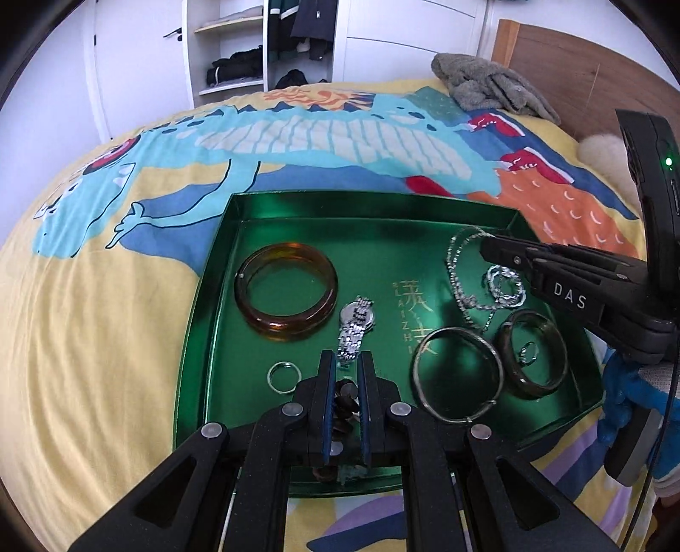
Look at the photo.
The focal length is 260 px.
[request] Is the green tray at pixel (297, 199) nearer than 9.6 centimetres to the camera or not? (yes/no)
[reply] No.
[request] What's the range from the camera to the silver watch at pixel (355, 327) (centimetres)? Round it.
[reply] 16
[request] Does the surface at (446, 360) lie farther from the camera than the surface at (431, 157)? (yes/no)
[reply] No.
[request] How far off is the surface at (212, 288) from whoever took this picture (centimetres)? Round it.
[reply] 17
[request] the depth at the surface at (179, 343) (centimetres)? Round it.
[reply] 15
